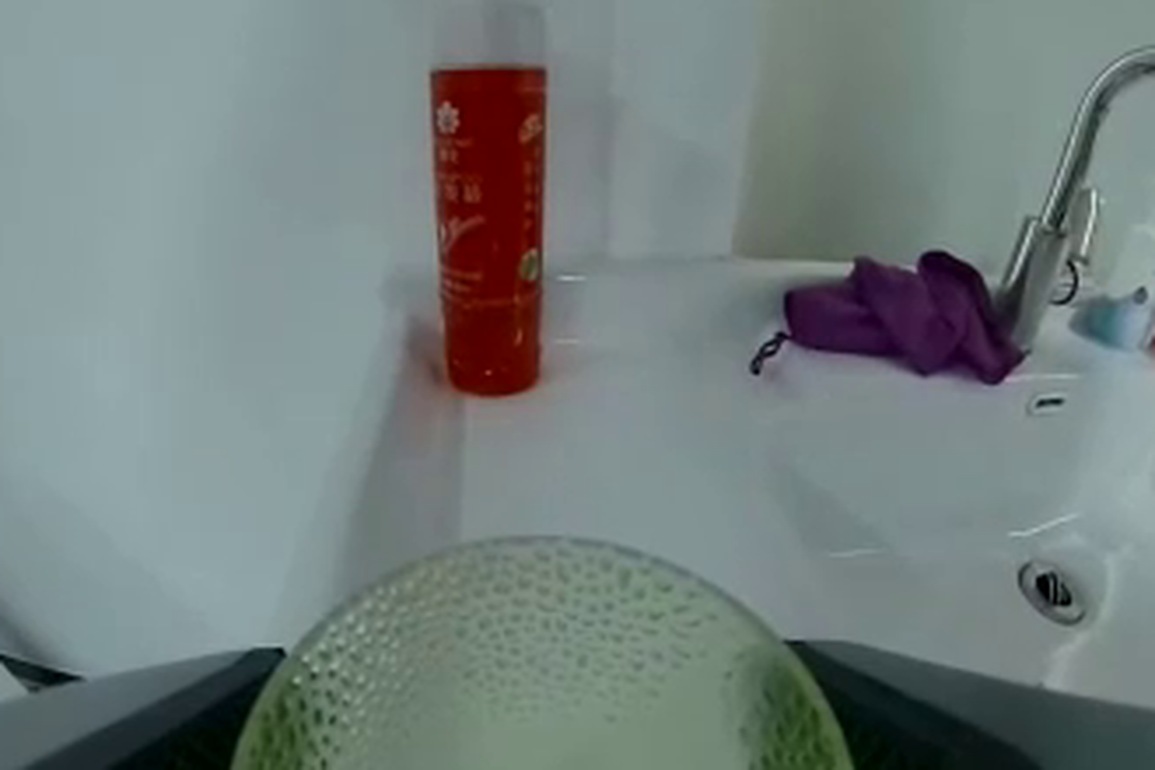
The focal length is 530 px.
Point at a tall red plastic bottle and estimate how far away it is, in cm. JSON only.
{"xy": [484, 239], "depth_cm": 26.2}
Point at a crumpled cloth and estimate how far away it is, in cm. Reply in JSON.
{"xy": [904, 313], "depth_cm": 33.3}
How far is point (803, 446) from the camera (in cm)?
32.1
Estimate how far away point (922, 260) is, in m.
0.353
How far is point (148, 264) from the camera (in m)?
0.360
